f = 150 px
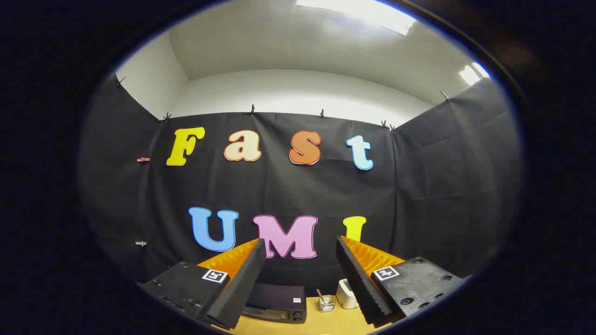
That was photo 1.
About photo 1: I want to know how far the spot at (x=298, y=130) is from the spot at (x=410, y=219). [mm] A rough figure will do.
Approximately 1069mm.

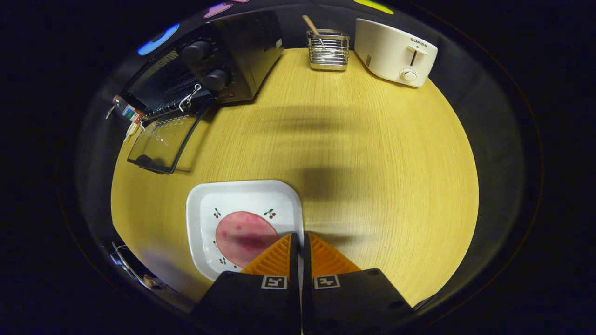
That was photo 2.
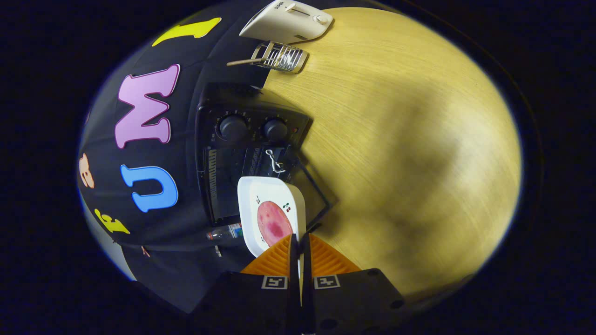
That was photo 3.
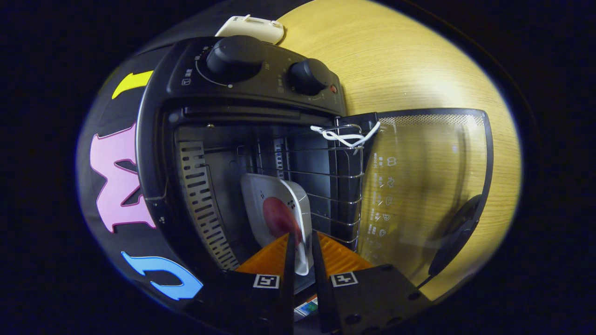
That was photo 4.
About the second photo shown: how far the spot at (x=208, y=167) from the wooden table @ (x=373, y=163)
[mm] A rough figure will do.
Approximately 240mm.

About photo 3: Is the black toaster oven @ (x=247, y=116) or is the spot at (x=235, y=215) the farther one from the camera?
The spot at (x=235, y=215).

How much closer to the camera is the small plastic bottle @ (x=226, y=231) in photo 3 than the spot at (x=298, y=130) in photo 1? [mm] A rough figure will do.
585mm.

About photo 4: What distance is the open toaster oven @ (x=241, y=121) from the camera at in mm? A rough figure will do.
Approximately 82mm.

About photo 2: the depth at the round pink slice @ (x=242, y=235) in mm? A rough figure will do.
Approximately 163mm.

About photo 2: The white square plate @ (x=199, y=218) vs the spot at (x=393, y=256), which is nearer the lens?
The spot at (x=393, y=256).

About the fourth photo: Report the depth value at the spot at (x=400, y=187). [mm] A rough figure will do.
Approximately 141mm.

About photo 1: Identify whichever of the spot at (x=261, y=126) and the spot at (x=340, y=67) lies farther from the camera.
The spot at (x=340, y=67).

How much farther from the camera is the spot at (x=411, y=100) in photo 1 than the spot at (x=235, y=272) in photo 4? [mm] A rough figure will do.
2256mm.

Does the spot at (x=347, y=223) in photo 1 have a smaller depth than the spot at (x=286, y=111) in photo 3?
No.

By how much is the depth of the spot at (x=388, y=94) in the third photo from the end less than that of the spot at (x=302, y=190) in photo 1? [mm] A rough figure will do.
663mm.

